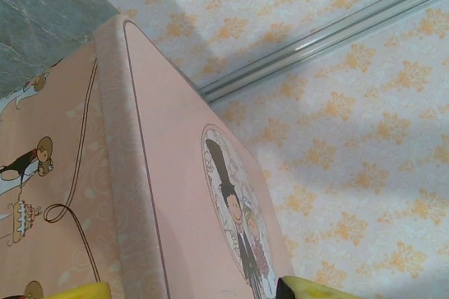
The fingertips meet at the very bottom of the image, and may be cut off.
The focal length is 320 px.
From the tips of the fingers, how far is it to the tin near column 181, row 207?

Around 3.6 centimetres to the tin near column 181, row 207.

